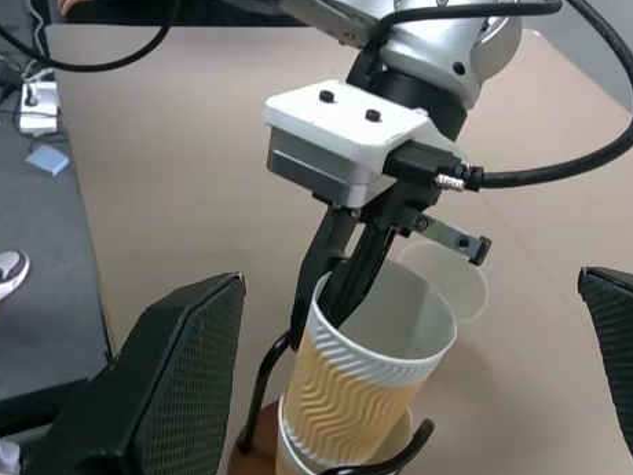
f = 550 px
So how far away from us is pixel <387, 138> in this picture? Answer in inches. 7.0
Is pixel <186, 444> more in the foreground than pixel <468, 76>? yes
So how much further back is pixel <385, 44> than pixel <351, 145>, then? Answer in inches. 2.6
Determine whether pixel <441, 124> is positioned at a distance of less than 4 inches from the camera. no
